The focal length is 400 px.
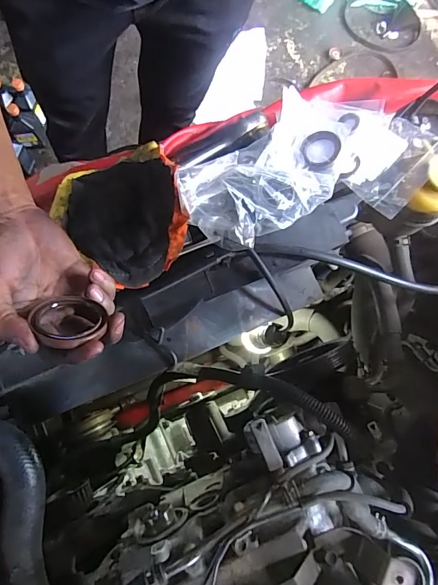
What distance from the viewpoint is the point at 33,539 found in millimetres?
427

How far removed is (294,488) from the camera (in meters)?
0.390

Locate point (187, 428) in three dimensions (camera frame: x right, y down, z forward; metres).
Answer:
(-0.070, 0.292, 0.868)

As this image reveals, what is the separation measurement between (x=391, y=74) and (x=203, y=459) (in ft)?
5.602

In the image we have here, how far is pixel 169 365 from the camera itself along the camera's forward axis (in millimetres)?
432

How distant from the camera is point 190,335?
43.8 cm

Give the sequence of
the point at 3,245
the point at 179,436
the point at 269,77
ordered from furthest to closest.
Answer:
the point at 269,77
the point at 179,436
the point at 3,245

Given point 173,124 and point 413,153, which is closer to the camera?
point 413,153

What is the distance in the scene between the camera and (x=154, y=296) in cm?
43.8

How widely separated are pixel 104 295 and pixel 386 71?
1.762 m

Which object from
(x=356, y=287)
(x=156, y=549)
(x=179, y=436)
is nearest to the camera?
(x=156, y=549)

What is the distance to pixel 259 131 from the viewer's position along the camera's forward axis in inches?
19.79

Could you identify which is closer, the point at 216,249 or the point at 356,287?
the point at 216,249

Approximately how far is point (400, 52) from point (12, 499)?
197.1 centimetres

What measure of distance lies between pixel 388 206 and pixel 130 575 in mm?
479

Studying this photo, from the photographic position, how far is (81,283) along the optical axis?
355 mm

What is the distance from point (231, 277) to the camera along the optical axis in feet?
1.491

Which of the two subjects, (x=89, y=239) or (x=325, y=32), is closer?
(x=89, y=239)

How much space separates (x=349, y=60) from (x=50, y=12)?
1516mm

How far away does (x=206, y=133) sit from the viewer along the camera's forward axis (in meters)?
0.531

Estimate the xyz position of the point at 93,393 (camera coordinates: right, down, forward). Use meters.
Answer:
(-0.145, 0.115, 0.457)

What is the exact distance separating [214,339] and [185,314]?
0.142ft

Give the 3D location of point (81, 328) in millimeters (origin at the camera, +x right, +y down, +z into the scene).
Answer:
(-118, 30, 338)
